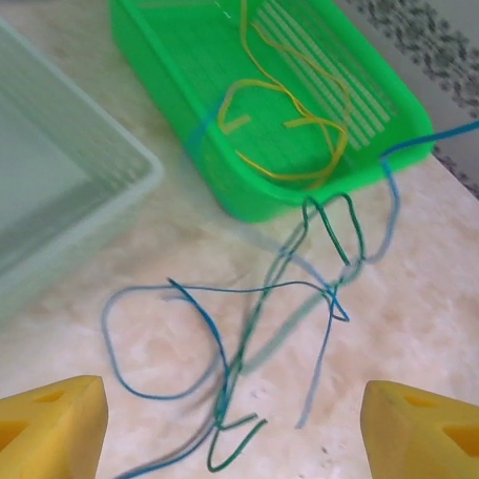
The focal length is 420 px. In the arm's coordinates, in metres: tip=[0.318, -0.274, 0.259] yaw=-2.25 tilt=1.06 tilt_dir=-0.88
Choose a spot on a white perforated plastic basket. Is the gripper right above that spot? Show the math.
White perforated plastic basket: at (24, 176)
Where the gripper would land: (120, 472)
Error right in the picture ≈ -0.118 m
Error up in the picture ≈ 0.222 m
Picture right, in the arm's axes = (cos(yaw), sin(yaw)) = (cos(-2.25), sin(-2.25)) = (-0.628, -0.778)
Picture up, in the arm's axes = (-sin(yaw), cos(yaw)) = (0.778, -0.628)
Move = error right × picture right + error up × picture up = -0.118 × (-0.628, -0.778) + 0.222 × (0.778, -0.628) = (0.247, -0.048) m
New position = tip + move = (0.318, -0.274) + (0.247, -0.048) = (0.565, -0.322) m
Distance to move = √(0.247² + (-0.048)²) = 0.252 m
Lined up (within 0.02 m)? 0.252 ≥ 0.02, so no
